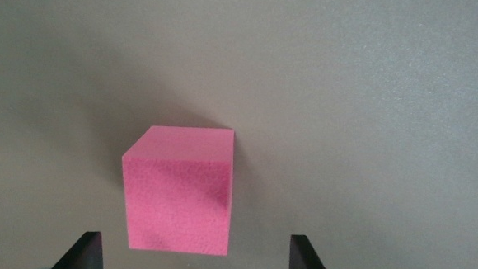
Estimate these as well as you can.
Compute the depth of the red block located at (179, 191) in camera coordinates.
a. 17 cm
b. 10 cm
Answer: a.
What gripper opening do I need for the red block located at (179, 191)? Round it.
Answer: 6 cm
